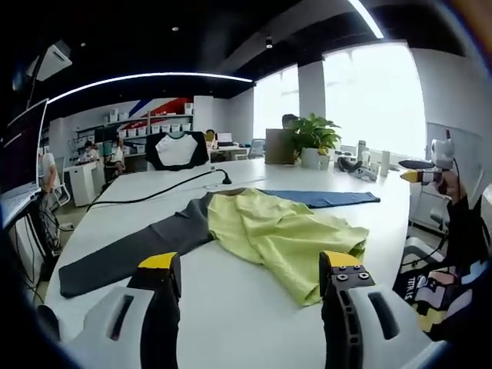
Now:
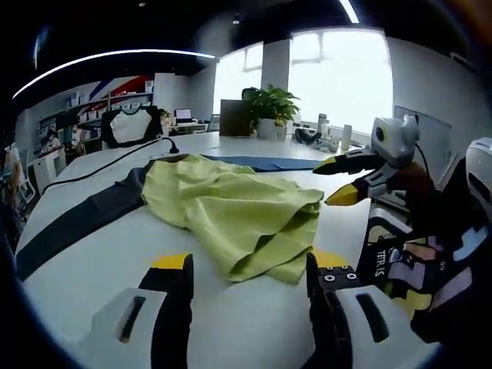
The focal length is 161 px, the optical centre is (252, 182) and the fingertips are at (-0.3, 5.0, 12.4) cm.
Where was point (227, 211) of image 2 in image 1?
[295, 250]
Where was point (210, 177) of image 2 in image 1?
[274, 217]
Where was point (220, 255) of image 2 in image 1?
[295, 287]
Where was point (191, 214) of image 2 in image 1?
[266, 253]
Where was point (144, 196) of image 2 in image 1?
[214, 232]
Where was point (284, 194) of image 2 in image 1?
[338, 233]
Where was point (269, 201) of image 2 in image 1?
[328, 242]
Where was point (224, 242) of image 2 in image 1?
[297, 277]
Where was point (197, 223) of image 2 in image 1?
[274, 261]
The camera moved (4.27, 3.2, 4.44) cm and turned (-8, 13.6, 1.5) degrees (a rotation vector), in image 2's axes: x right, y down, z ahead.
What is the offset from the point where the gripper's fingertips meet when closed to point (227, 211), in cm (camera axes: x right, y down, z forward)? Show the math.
Match in image 1: (295, 250)
Lens distortion: too large to triangulate
Depth by eye: about 19.5 cm
Right of the camera = (x - centre x) * depth / focal length = (227 - 252) * 19.5 / 161 = -3.0 cm
Down from the camera = (y - centre y) * depth / focal length = (211 - 182) * 19.5 / 161 = 3.5 cm
From the fingertips = (right, down, depth) - fingertips = (-3.0, 3.5, 19.5) - (-0.3, 5.0, 12.4) = (-2.7, -1.5, 7.1) cm
Would the fingertips close on that exact spot? no
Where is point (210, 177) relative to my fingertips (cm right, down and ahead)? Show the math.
Match in image 1: (274, 217)
Lens distortion: too large to triangulate
Depth by eye: about 28.1 cm
Right of the camera: about -7.5 cm
Down from the camera: about -0.8 cm
From the fingertips = (right, down, depth) - fingertips = (-7.5, -0.8, 28.1) - (-0.3, 5.0, 12.4) = (-7.2, -5.8, 15.7) cm
Would the fingertips close on that exact spot? no
